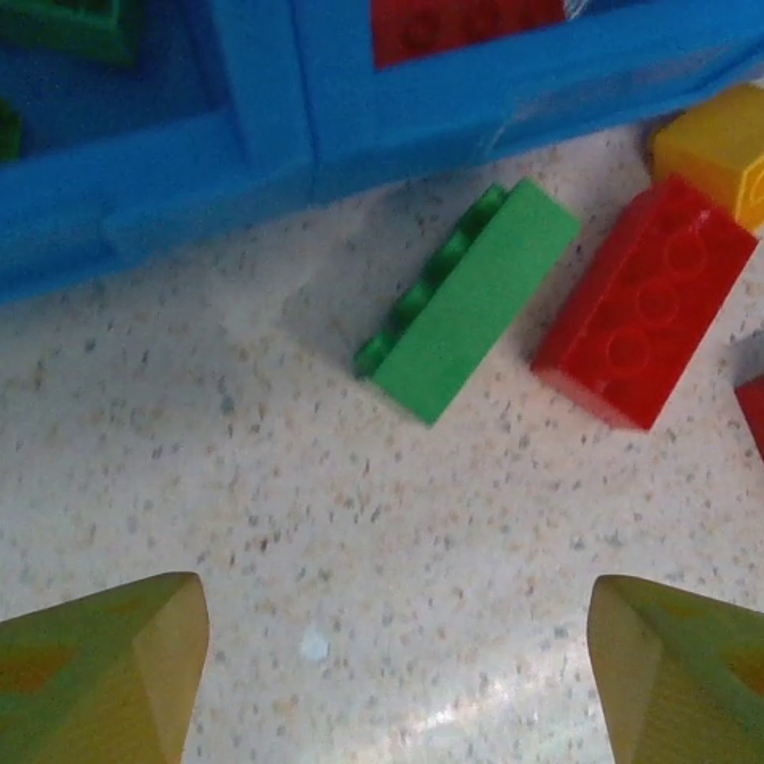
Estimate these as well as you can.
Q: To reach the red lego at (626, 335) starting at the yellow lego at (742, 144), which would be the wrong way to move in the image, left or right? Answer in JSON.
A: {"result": "right"}
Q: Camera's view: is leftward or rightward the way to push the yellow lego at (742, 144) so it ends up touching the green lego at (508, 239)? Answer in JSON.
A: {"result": "leftward"}
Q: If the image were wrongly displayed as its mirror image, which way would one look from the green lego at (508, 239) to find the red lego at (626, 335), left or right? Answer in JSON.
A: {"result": "left"}
